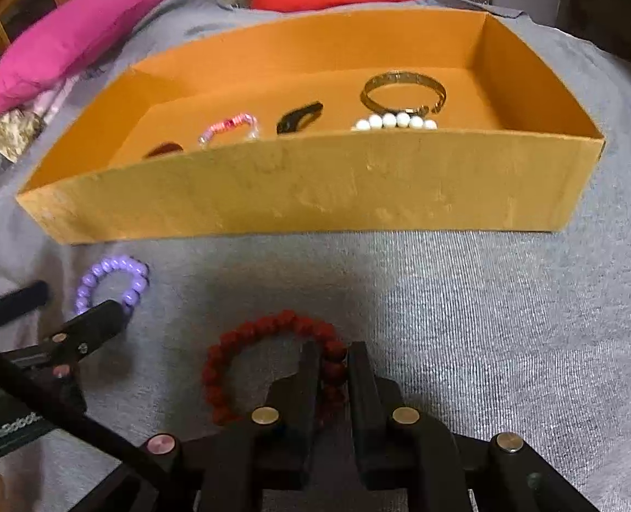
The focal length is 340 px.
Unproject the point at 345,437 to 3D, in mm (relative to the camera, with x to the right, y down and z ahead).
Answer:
(11, 69, 115)

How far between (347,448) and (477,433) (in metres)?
0.05

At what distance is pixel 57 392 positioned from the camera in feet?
0.29

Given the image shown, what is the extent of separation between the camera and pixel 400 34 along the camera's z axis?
0.786 feet

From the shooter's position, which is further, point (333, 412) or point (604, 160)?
point (604, 160)

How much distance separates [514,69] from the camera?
0.18 metres

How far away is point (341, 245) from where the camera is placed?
0.548 feet

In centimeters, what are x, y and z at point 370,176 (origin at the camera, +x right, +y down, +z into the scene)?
(2.2, -3.3, 13.6)

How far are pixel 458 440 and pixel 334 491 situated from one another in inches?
2.46

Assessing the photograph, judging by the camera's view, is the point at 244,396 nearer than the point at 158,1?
Yes

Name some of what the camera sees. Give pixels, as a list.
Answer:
- red bracelet (269, 359)

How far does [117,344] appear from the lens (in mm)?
159

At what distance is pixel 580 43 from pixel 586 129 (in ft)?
1.32

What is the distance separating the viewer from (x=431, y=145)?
0.386 ft

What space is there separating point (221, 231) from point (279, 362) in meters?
0.08

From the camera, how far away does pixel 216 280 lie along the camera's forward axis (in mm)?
170

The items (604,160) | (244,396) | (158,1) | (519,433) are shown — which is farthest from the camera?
(158,1)

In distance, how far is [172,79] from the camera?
0.987 ft
